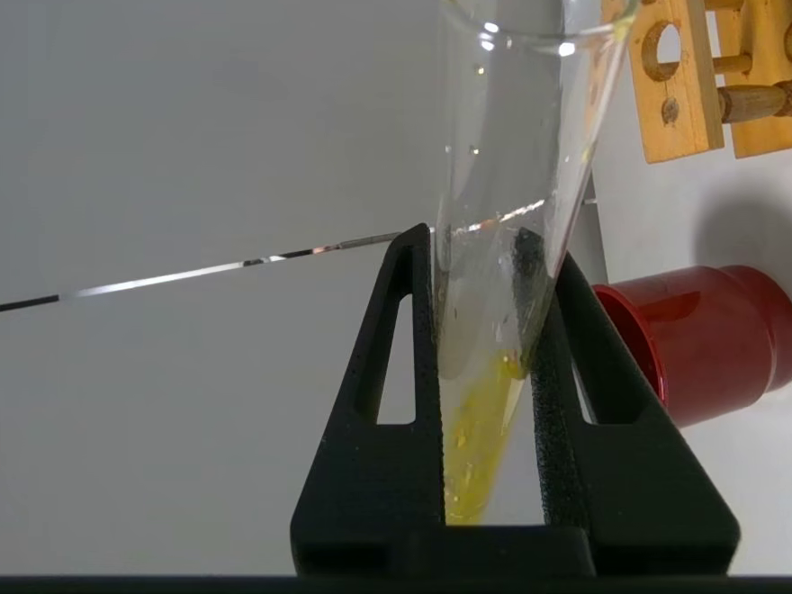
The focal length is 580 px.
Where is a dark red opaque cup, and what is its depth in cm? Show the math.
Location: (705, 320)
Edges: (677, 270), (753, 402)
Size in the image = √((753 − 677)² + (402 − 270)²) = 152 px
Physical size ≈ 7.4 cm
Distance from the camera = focal length × physical size ÷ size in the image = 580 × 7.4 ÷ 152 = 28.2 cm
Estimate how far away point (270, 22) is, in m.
0.385
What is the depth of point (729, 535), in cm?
6.4
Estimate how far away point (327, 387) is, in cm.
40.7
